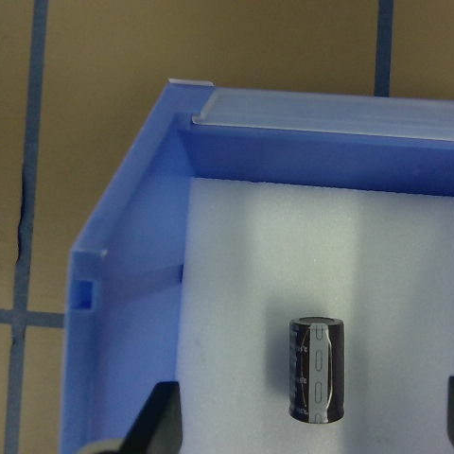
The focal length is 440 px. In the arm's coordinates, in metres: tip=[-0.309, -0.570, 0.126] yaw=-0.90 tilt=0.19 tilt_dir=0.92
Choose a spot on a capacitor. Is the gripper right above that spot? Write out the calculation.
Capacitor: at (315, 336)
Where the gripper would land: (308, 348)
Gap right in the image ≈ 0.004 m
Gap up in the image ≈ 0.007 m
Image right, in the arm's axes = (cos(yaw), sin(yaw)) = (cos(-0.90), sin(-0.90)) = (0.622, -0.783)
Image up, in the arm's axes = (-sin(yaw), cos(yaw)) = (0.783, 0.622)
Move = gap right · image right + gap up · image up = 0.004 · (0.622, -0.783) + 0.007 · (0.783, 0.622) = (0.008, 0.001) m
Target = tip + move = (-0.309, -0.570) + (0.008, 0.001) = (-0.301, -0.569) m
Length of the move = √(0.008² + 0.001²) = 0.008 m
Lined up (within 0.02 m)? 0.008 < 0.02, so yes
